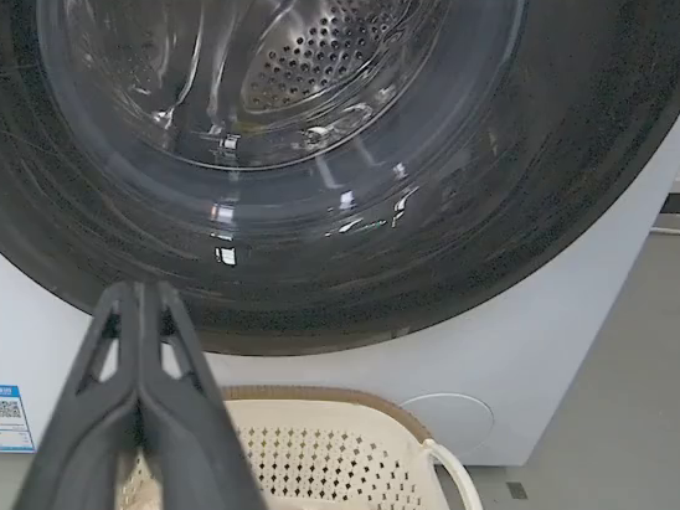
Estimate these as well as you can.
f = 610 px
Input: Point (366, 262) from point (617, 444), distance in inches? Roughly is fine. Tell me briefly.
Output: Roughly 20 inches in a straight line.
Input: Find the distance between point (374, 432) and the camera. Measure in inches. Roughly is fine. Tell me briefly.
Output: 24 inches.
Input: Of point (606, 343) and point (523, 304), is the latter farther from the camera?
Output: no
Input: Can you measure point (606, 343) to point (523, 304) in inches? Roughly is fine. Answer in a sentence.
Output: It's about 18 inches.
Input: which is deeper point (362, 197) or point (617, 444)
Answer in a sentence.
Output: The more distant is point (617, 444).
